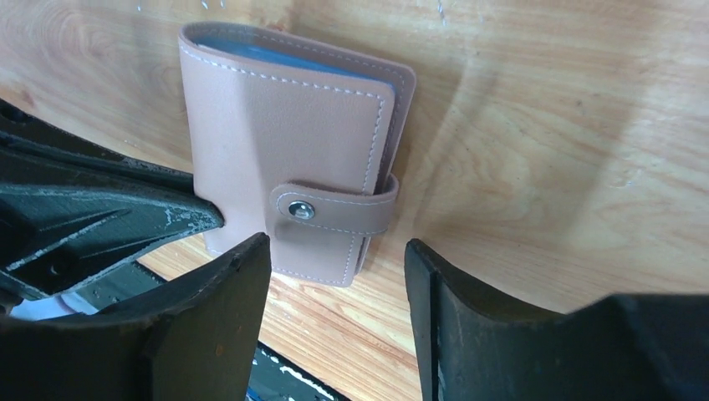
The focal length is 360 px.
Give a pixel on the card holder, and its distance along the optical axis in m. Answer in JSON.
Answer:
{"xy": [285, 134], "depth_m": 0.118}

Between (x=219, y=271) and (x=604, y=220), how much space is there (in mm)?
121

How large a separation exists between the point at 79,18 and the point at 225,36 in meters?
0.157

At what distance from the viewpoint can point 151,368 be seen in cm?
6.1

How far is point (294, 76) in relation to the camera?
0.106 m

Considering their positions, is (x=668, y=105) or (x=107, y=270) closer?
(x=668, y=105)

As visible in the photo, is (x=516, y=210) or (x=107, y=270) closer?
(x=516, y=210)

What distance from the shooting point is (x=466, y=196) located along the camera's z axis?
5.24 inches

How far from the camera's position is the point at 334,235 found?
141 millimetres

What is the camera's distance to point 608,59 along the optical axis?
0.317 feet

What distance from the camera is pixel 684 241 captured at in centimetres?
10.5

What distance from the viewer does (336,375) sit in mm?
224

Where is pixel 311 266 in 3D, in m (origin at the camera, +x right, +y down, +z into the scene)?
(-0.017, 0.029, 0.156)

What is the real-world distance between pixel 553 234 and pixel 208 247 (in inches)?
5.90

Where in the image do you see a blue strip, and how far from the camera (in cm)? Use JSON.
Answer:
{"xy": [252, 52], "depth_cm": 11.7}

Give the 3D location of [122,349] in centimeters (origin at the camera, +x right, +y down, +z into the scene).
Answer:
(-3.5, 2.3, 5.4)

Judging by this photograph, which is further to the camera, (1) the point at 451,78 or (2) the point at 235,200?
(2) the point at 235,200

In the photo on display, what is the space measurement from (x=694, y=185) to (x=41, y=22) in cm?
34.1

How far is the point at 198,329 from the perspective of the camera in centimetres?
8.0
